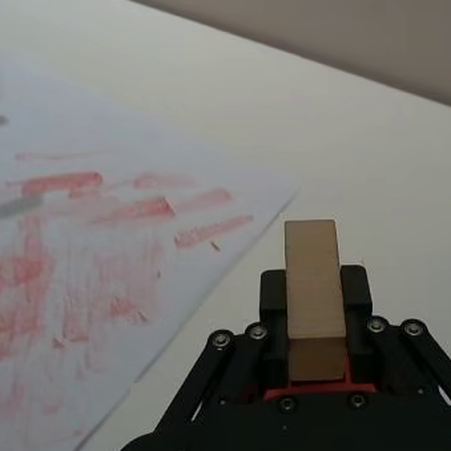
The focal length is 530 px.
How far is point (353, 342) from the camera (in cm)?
14.6
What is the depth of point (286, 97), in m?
0.376
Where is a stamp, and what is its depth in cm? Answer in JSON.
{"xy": [314, 290], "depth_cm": 15.7}
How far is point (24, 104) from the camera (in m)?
0.347
